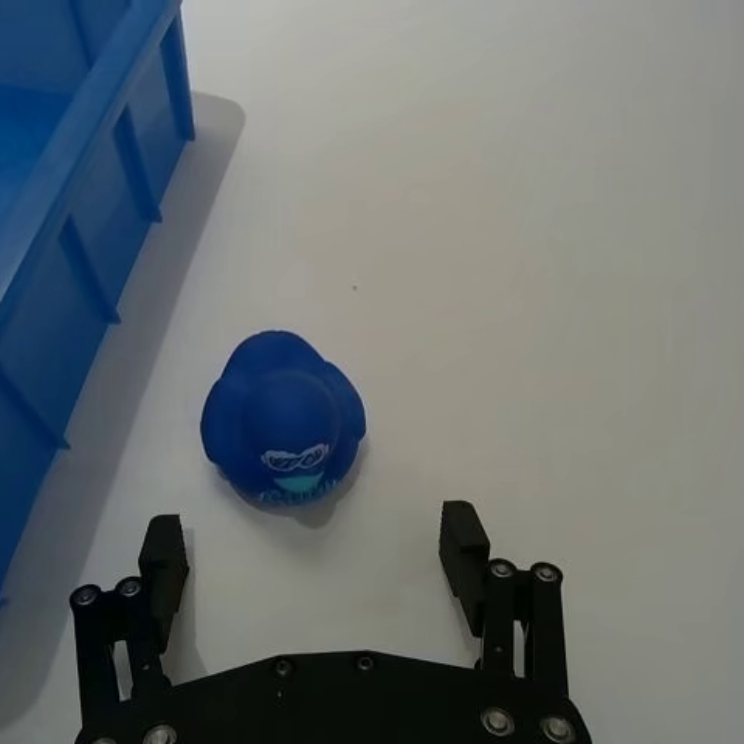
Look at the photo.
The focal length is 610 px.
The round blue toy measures 46 mm across.
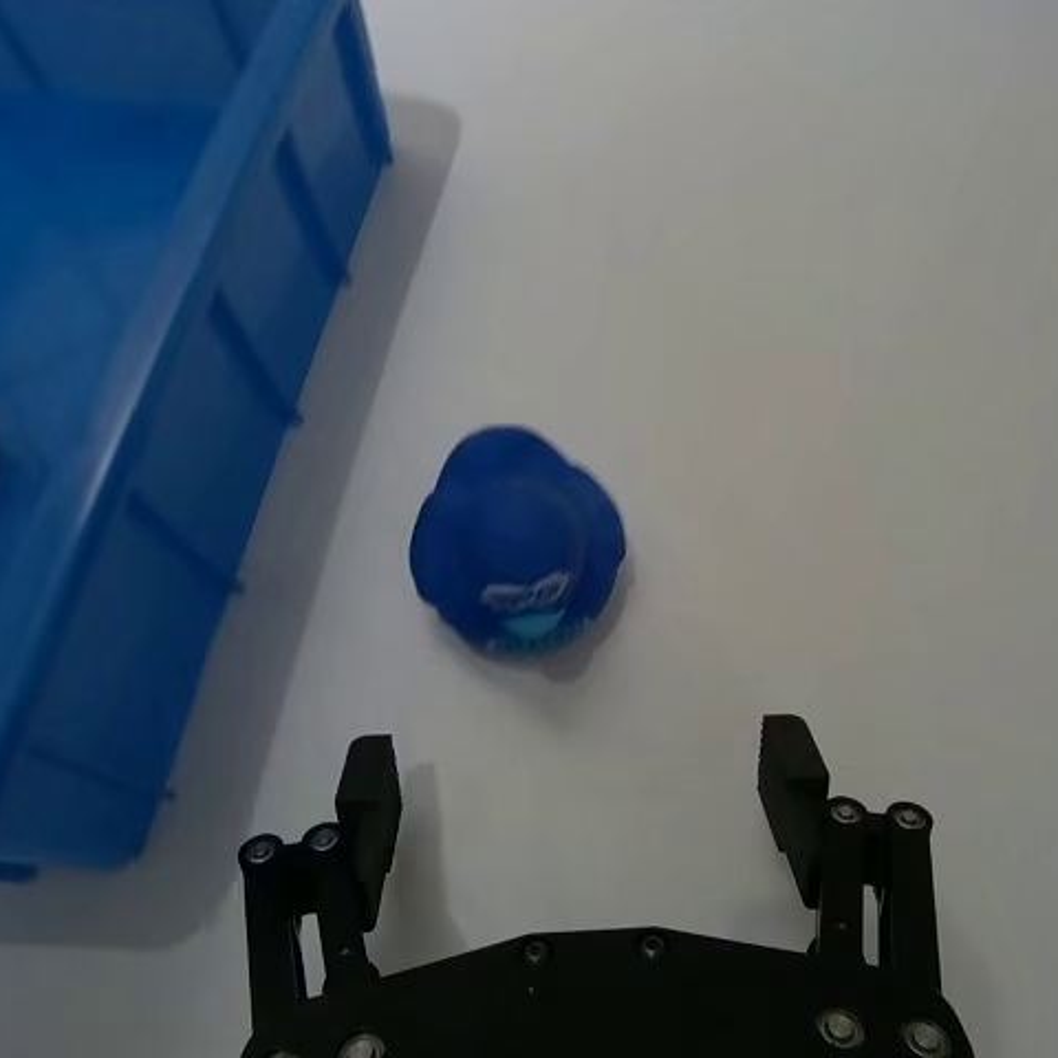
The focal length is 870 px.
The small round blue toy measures 46 mm across.
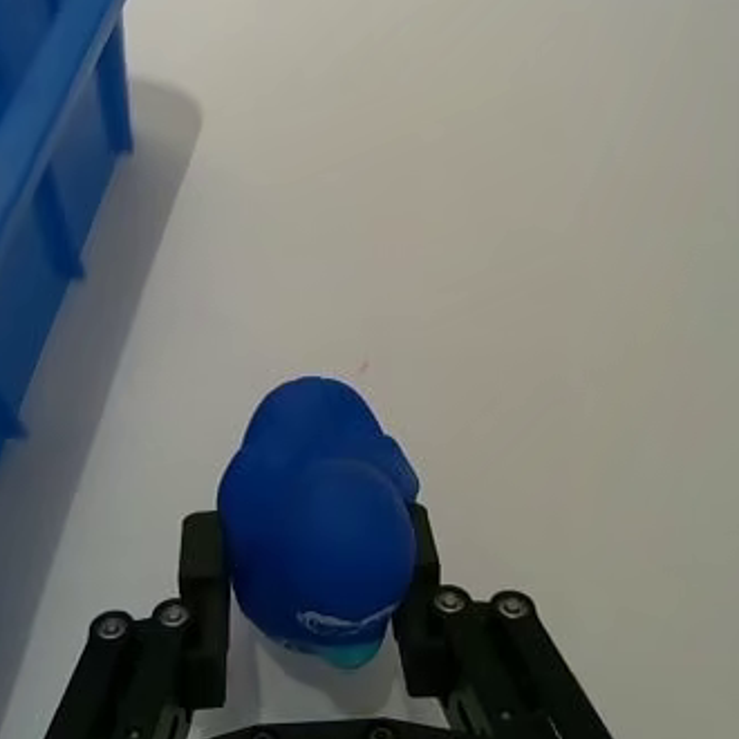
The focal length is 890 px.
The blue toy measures 37 mm across.
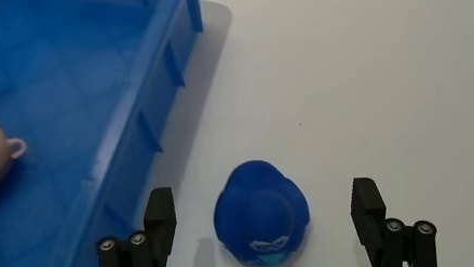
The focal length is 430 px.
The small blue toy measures 47 mm across.
